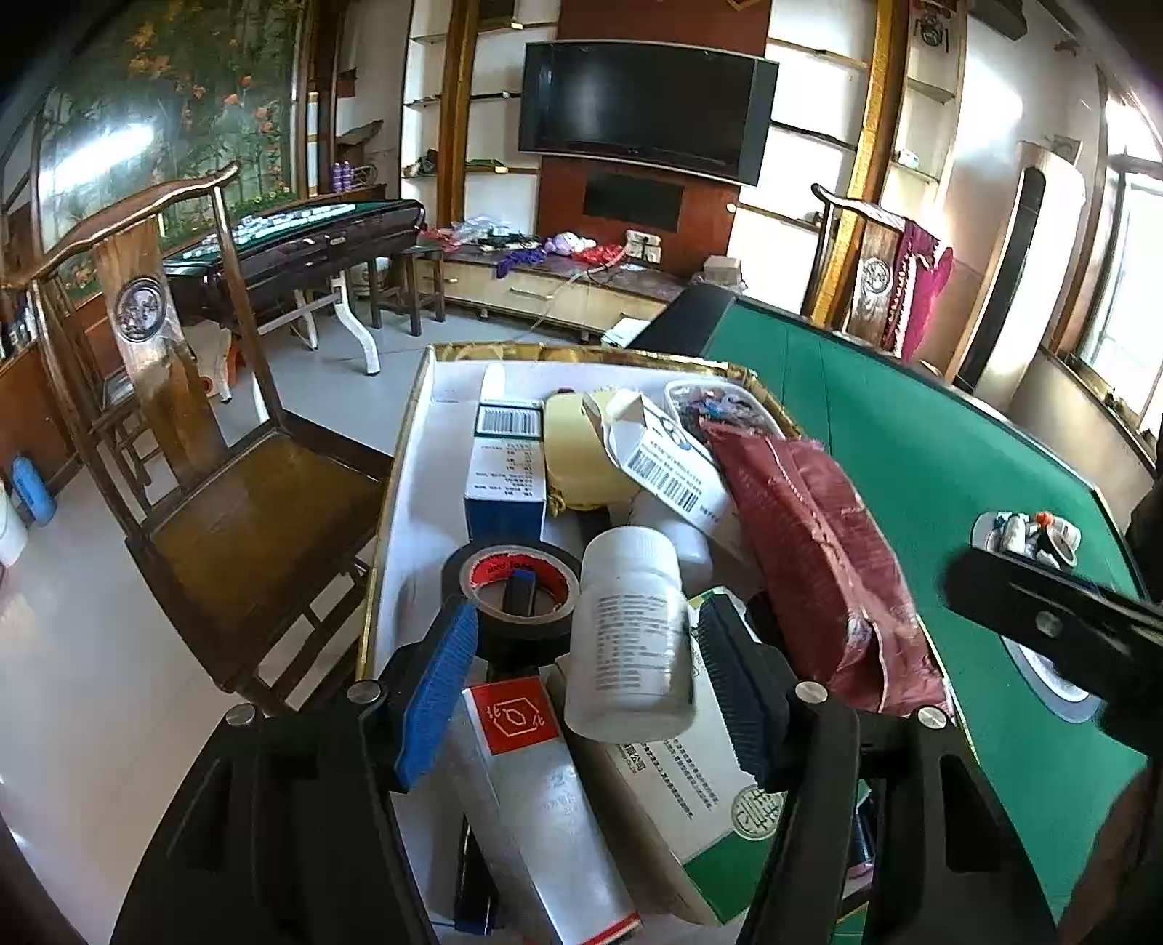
The camera depth at the black tape roll at (506, 641) is 14.2 cm.
The estimated depth of the larger white bottle at (627, 690) from the camera is 9.3 cm.
Measured across, the larger white bottle at (627, 690) comes to 3.0 cm.
